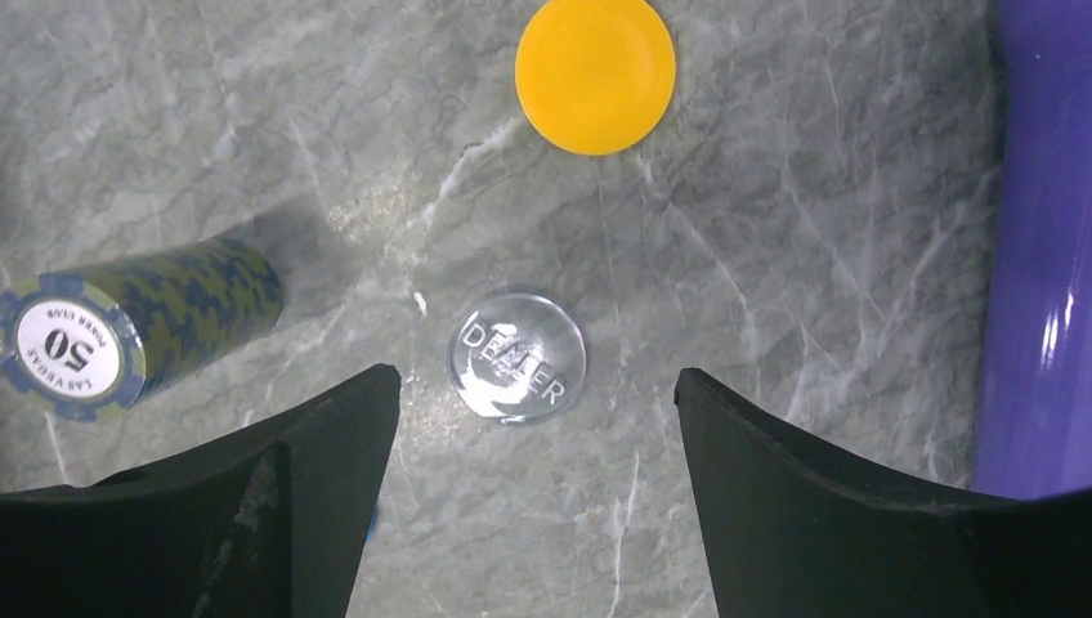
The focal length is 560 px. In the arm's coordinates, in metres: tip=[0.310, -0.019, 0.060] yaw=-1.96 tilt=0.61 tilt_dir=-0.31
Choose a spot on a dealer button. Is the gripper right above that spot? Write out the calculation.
Dealer button: at (515, 357)
Where the gripper would land: (549, 320)
Error right in the picture ≈ -0.013 m
Error up in the picture ≈ -0.014 m
Picture right, in the arm's axes = (cos(yaw), sin(yaw)) = (cos(-1.96), sin(-1.96)) = (-0.379, -0.925)
Picture up, in the arm's axes = (-sin(yaw), cos(yaw)) = (0.925, -0.379)
Move = error right × picture right + error up × picture up = -0.013 × (-0.379, -0.925) + (-0.014) × (0.925, -0.379) = (-0.008, 0.017) m
Goal = tip + move = (0.310, -0.019) + (-0.008, 0.017) = (0.302, -0.002) m
Length of the move = √((-0.008)² + 0.017²) = 0.019 m
Lined up (within 0.02 m)? 0.019 < 0.02, so yes
